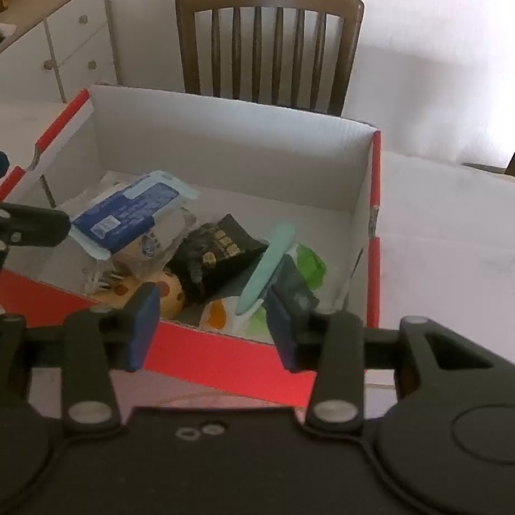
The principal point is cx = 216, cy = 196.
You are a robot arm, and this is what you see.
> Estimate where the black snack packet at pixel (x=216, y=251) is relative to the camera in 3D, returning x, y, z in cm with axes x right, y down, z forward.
(0.2, 4.1, 30.7)
